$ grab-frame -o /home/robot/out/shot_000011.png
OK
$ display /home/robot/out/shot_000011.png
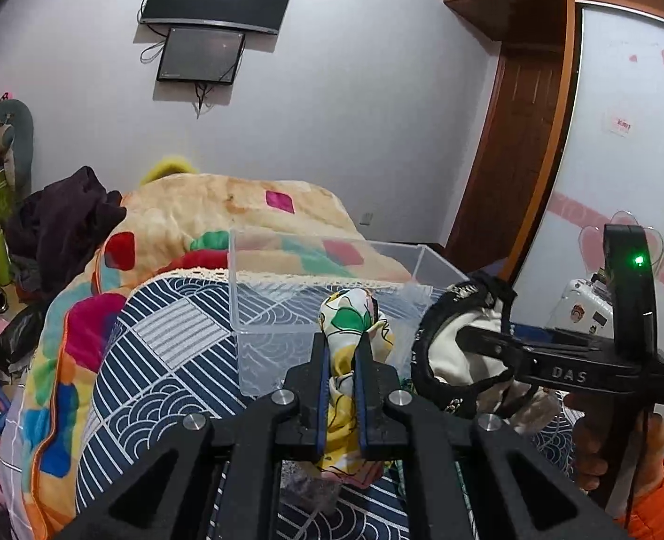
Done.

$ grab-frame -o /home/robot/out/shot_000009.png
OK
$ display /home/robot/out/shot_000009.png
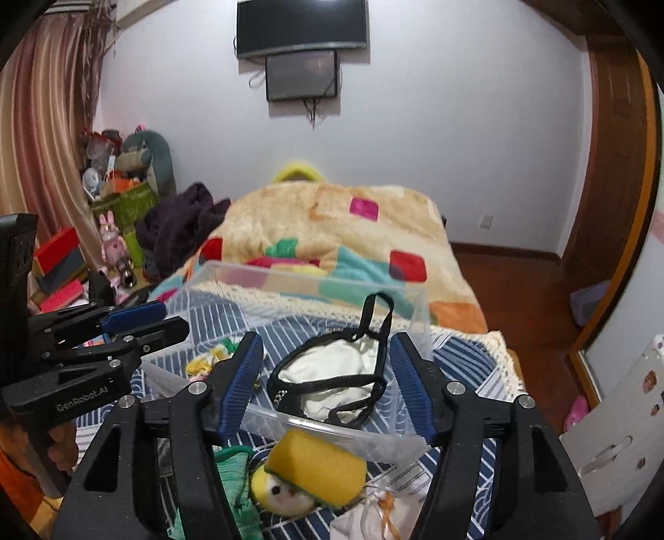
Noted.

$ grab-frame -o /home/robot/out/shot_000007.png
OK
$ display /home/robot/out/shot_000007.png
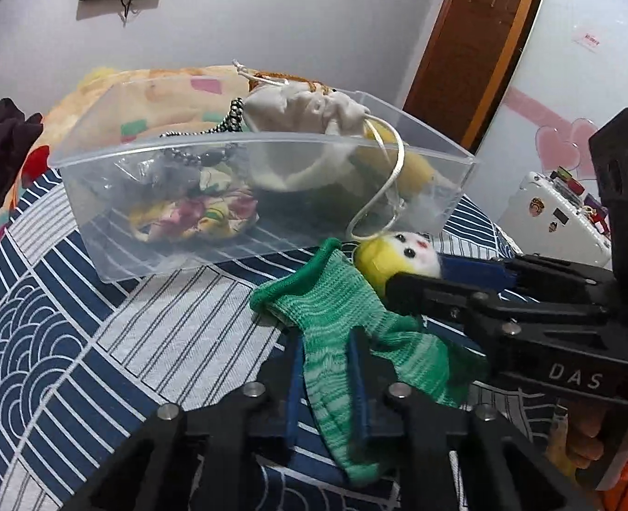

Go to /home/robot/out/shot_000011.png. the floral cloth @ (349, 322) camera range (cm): 12.1
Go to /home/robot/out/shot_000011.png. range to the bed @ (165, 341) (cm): 21.8
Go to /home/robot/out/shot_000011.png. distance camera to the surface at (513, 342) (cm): 14.6
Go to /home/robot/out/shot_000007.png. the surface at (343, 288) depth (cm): 12.8
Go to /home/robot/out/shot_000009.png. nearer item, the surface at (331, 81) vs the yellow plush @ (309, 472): yellow plush @ (309, 472)
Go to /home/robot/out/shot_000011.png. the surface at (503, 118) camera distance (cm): 172.5
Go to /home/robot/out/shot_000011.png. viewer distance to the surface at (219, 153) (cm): 133.6
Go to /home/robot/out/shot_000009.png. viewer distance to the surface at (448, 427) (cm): 6.0
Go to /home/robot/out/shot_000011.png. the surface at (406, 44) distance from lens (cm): 139.7
